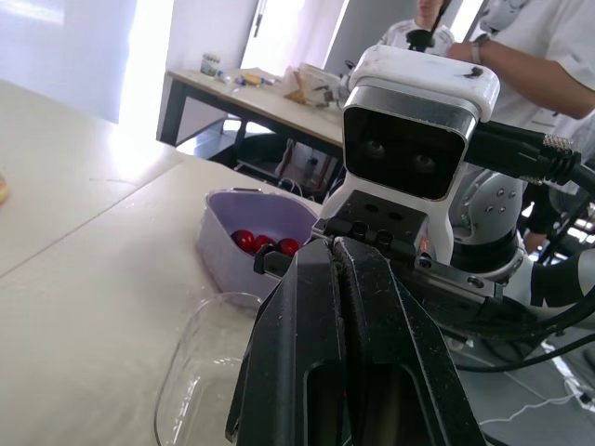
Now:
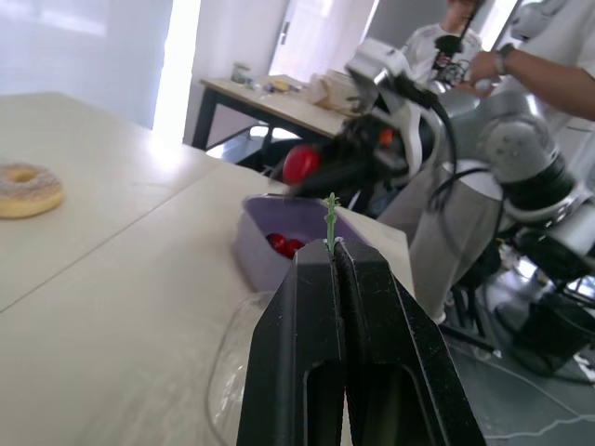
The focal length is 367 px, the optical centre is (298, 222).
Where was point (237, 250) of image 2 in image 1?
[201, 248]
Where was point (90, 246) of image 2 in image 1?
[37, 248]
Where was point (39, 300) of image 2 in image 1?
out of view
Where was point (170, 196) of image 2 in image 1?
[131, 192]
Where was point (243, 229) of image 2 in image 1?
[206, 226]
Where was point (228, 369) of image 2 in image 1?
[188, 376]
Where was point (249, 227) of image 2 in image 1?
[213, 223]
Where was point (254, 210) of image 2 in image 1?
[218, 206]
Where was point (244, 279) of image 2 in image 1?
[209, 278]
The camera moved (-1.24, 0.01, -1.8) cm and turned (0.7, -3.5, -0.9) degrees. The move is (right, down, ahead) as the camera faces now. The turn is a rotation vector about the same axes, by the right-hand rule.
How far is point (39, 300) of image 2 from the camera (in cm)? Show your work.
Same point in image 1: out of view, so can't triangulate
Estimated depth ≈ 31.8 cm
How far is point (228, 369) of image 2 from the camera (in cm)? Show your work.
Same point in image 1: (188, 376)
Lens distortion: small
Corrected for the turn = (188, 376) rotated by (-0.7, 3.5, 0.9) degrees = (209, 377)
Parallax in x = 209 − 228 = -19 px
Pixels from centre = 209 − 298 = -89 px
Depth = (focal length × move right − pixels from centre × move ahead) ÷ parallax = (367 × (-1.24) − (-89) × (-1.8)) ÷ (-19) = (-455.08 − 160.2) ÷ (-19) = -615.28 ÷ (-19) = 32.4 cm
